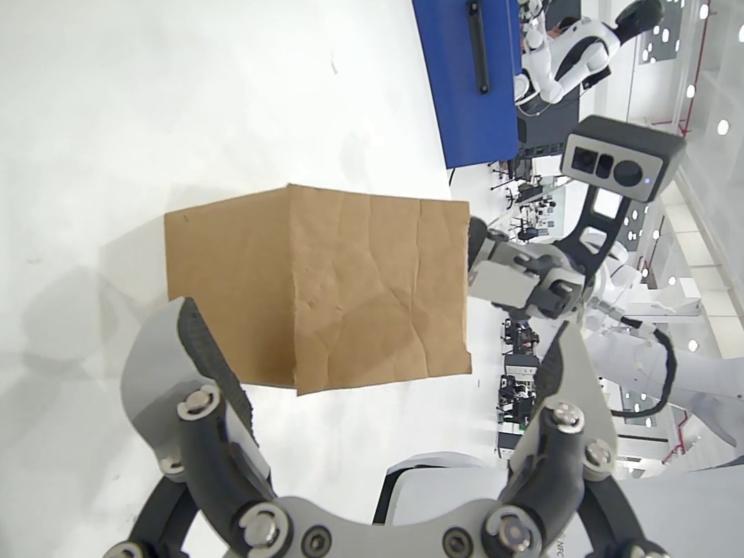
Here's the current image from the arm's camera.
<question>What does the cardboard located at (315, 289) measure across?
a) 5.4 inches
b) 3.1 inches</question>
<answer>b)</answer>
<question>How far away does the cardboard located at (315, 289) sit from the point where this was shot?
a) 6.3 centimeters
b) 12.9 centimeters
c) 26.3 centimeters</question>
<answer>b)</answer>
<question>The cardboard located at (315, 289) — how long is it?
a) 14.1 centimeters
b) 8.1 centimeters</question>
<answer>a)</answer>
